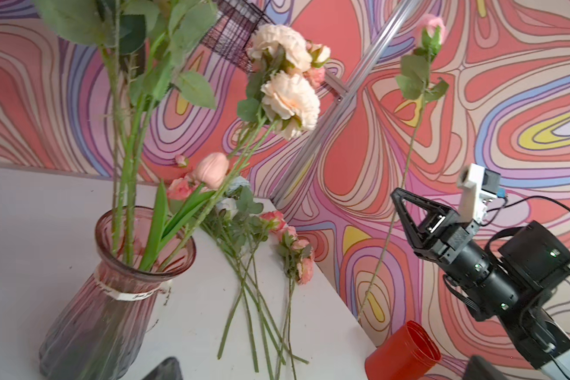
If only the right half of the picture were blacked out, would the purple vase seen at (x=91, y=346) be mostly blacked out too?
no
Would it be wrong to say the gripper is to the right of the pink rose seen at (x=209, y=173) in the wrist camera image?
no
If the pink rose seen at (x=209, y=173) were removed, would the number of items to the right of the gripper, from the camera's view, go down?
no
